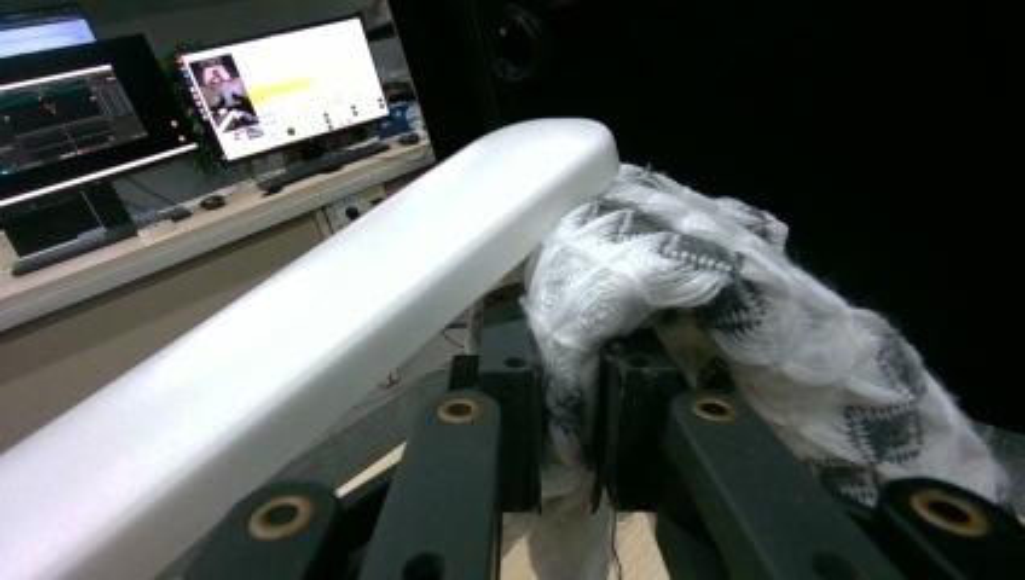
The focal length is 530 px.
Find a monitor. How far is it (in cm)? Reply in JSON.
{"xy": [286, 90], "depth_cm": 175.4}
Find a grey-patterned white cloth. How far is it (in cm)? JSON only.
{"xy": [663, 257], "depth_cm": 8.2}
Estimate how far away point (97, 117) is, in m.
1.519
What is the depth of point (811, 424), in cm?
8.5
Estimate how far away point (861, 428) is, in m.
0.085
